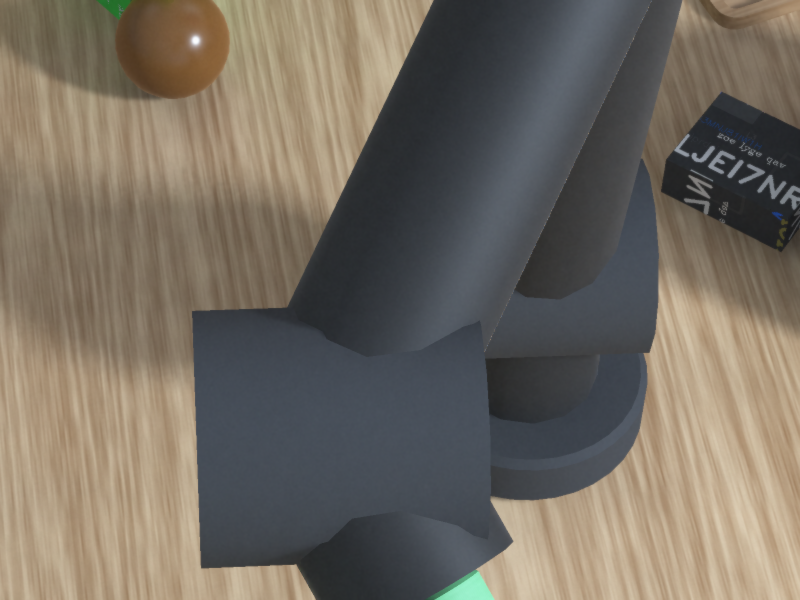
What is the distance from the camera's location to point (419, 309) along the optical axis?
106.4cm

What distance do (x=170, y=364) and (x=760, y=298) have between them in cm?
33.2

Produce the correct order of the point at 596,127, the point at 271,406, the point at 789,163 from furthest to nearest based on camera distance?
the point at 789,163, the point at 596,127, the point at 271,406

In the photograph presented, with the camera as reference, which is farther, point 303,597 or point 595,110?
point 303,597

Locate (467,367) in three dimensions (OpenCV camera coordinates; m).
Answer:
(0.025, 0.025, 1.061)

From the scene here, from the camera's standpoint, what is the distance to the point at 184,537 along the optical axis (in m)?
1.478

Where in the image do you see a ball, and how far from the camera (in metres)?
(172,45), 1.623 metres

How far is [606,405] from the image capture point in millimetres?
1498

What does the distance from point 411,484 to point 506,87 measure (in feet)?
0.501

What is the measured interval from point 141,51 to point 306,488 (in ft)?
2.045

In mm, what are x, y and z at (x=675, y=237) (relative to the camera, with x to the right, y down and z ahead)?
(157, -36, 1619)

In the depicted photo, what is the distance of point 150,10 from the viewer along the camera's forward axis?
1.628 meters

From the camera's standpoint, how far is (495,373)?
146.4 centimetres

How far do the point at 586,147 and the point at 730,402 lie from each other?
1.069 feet

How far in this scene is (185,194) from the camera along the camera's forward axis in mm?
1626

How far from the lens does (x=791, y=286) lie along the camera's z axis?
5.246 feet

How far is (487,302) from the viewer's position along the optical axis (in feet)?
3.536

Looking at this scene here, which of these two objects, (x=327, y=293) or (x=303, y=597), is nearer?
(x=327, y=293)
